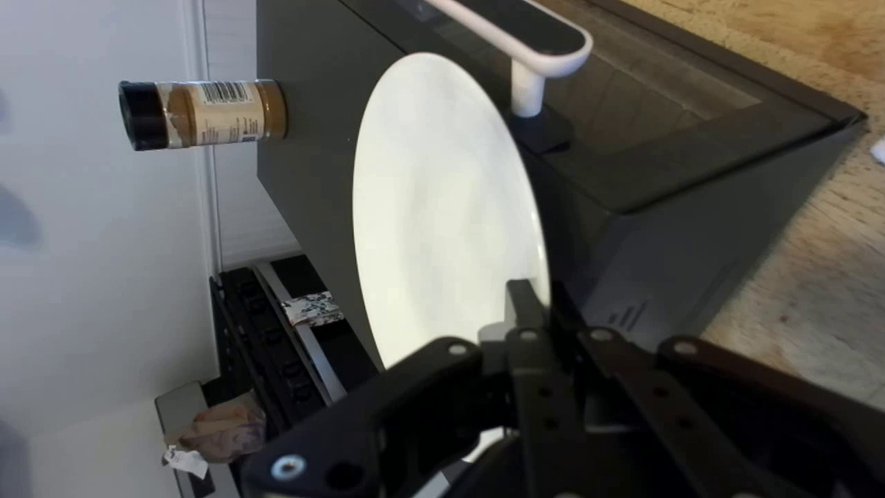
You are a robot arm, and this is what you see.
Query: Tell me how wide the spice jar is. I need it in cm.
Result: 4
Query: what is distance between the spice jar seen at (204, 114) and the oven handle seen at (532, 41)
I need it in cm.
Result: 26
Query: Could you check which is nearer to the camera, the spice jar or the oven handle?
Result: oven handle
